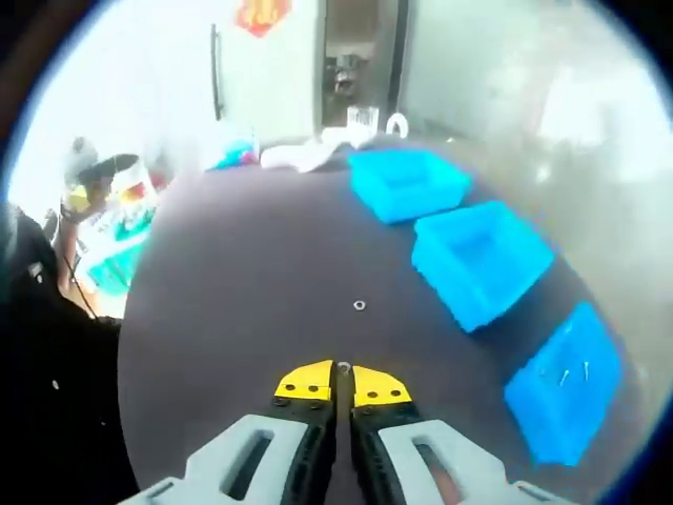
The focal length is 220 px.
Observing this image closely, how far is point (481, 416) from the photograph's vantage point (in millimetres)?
129

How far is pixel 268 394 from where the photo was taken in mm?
143

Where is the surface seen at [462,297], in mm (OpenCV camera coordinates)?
(103, 34, 182)

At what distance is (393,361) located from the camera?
0.554ft

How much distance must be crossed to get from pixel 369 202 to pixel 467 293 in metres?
0.186

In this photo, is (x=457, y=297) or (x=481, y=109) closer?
(x=457, y=297)

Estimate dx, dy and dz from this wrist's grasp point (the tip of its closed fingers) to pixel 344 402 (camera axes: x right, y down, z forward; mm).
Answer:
(-15, 53, 17)

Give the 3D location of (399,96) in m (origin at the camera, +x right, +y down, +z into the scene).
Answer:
(0.166, -0.540, 0.580)

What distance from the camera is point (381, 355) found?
17.3cm

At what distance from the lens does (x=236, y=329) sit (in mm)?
178

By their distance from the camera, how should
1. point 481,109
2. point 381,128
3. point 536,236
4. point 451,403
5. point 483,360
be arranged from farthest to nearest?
point 381,128
point 481,109
point 536,236
point 483,360
point 451,403

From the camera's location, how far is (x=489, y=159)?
0.404m

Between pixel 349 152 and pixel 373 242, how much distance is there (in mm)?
293

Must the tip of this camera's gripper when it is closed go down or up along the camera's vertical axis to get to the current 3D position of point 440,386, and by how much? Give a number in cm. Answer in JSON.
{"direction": "down", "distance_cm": 5.0}

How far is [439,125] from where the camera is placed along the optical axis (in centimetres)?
50.6

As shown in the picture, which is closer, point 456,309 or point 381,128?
point 456,309

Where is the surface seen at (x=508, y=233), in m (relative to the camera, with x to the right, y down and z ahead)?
(0.219, -0.036, 0.248)

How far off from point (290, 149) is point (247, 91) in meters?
1.293

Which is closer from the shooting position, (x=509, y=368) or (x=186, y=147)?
(x=509, y=368)

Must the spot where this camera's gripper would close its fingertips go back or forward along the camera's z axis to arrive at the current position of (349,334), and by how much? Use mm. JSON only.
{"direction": "forward", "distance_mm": 57}

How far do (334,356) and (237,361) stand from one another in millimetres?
85

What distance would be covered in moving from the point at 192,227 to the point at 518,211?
0.596 m

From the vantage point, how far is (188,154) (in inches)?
48.14

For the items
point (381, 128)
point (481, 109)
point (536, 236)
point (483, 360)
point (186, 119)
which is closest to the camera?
point (483, 360)

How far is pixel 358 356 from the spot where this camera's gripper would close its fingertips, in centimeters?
5.0

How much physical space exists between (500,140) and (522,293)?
1.289 feet

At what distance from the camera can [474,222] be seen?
0.820ft
